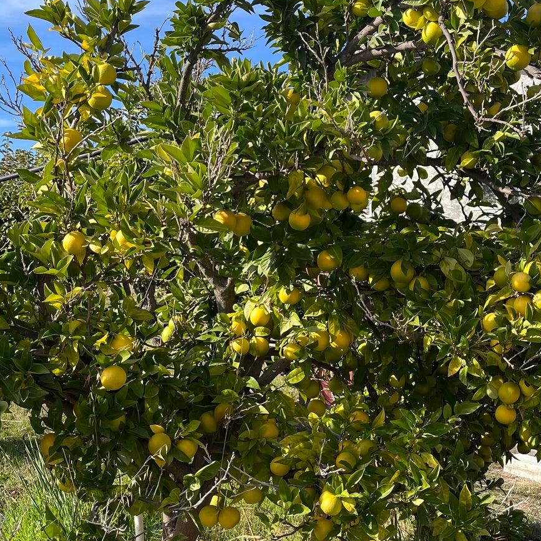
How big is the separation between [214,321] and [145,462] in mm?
720

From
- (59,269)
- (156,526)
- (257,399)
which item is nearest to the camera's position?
(59,269)

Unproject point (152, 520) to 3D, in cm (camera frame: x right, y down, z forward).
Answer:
(-56, 119, 361)

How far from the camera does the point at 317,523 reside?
8.30ft

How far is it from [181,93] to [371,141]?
35.6 inches

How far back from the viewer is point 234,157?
2.33m

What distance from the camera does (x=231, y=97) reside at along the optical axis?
2397 millimetres

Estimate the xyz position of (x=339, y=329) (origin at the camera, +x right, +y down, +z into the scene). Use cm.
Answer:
(25, 21, 263)

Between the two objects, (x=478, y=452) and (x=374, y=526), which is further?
(x=478, y=452)

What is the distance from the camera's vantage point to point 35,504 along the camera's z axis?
157 inches

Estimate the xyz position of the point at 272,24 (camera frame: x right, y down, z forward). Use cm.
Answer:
(1, -107, 326)

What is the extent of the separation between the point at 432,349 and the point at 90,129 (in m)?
1.61

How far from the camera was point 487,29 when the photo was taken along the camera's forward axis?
8.70ft

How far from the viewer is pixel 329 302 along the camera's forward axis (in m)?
2.65

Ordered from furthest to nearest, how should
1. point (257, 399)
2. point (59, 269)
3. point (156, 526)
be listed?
point (156, 526) → point (257, 399) → point (59, 269)

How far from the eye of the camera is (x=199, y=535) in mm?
3789

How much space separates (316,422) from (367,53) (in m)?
1.52

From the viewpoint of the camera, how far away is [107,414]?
249 cm

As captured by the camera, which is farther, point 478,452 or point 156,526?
point 156,526

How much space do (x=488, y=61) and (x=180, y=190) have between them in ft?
4.36

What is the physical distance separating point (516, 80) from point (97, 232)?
1618 mm

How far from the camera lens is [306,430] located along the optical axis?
3304mm

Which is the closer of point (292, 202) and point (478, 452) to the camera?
point (292, 202)
